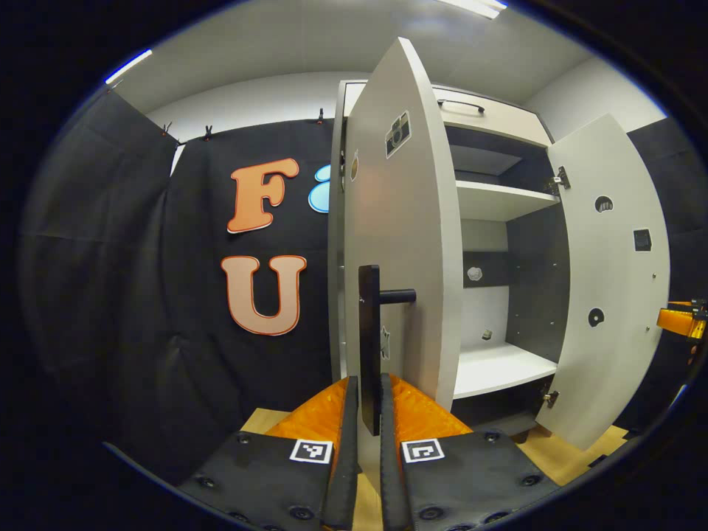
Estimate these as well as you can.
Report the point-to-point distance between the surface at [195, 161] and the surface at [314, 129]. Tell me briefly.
I'd say 46.1 centimetres.

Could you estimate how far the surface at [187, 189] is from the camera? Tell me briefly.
It's roughly 64.6 centimetres from the lens.

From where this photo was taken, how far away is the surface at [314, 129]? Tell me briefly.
Estimated at 63.8 centimetres.

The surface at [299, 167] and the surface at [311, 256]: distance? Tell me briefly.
30.7 centimetres or so.

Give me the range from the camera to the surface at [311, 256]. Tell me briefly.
Its depth is about 64.2 centimetres.

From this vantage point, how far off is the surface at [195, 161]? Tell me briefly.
That's 64.3 centimetres.

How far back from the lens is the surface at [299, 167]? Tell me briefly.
It's 64.1 centimetres away.

